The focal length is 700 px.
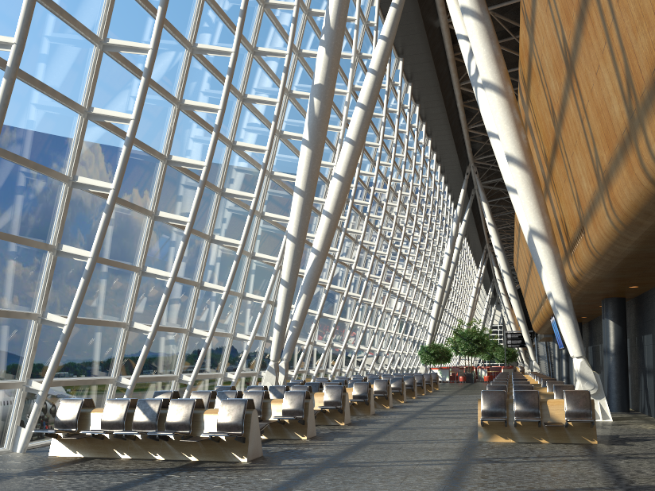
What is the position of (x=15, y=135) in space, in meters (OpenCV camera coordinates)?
(-4.42, -1.55, 9.99)

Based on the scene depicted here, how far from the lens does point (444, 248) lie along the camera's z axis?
5831cm

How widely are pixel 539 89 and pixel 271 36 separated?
726 centimetres

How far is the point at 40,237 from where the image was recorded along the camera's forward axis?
10.8 meters

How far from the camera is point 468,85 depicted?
40.6m

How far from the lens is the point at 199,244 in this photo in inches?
631

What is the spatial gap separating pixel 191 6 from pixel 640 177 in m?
9.40

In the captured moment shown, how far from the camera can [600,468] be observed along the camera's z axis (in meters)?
8.74

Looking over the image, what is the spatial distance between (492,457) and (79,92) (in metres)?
8.38

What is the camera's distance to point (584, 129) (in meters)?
10.1

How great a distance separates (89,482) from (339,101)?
18.1 metres

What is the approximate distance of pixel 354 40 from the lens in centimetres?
2203

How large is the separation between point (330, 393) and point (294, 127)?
27.5ft

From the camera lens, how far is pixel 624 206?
9134 millimetres

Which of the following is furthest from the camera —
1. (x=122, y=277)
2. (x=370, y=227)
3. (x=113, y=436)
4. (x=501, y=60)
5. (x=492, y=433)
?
(x=370, y=227)

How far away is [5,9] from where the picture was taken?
9501mm

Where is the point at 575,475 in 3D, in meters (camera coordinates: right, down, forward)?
(2.95, 2.73, 8.19)

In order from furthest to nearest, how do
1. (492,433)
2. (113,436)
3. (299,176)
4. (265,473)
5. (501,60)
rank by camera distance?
(299,176), (501,60), (492,433), (113,436), (265,473)

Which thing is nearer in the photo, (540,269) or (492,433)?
(492,433)

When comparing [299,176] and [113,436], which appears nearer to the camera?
[113,436]

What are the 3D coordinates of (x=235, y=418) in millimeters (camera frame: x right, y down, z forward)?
(-1298, 2439, 9675)

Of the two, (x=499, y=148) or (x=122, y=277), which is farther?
(x=499, y=148)

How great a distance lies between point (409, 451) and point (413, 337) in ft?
121
